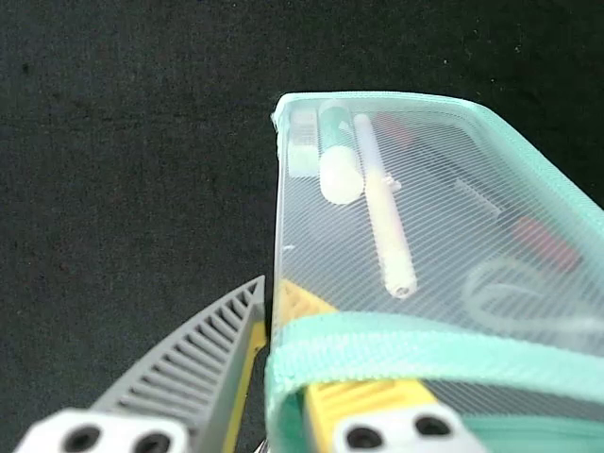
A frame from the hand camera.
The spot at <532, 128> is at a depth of 0.26 metres.
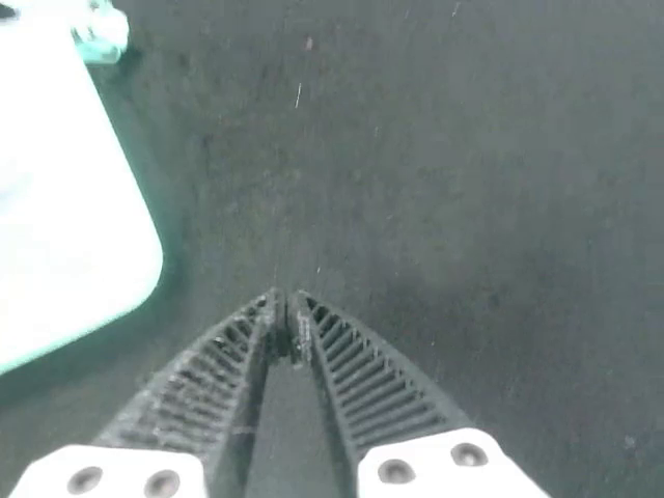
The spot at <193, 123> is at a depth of 0.21 metres.
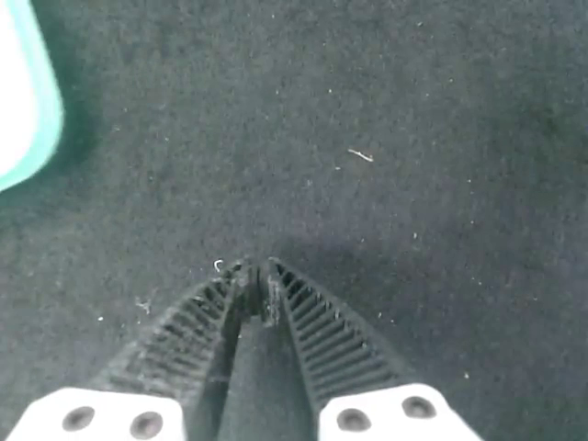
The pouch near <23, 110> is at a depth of 0.14 metres.
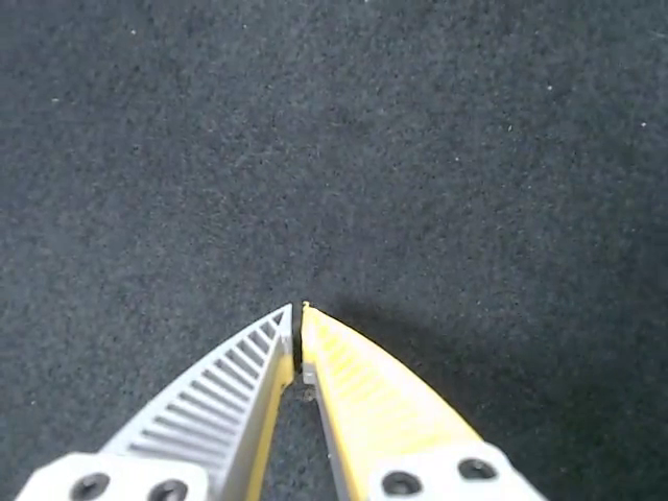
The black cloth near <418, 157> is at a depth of 0.17 metres.
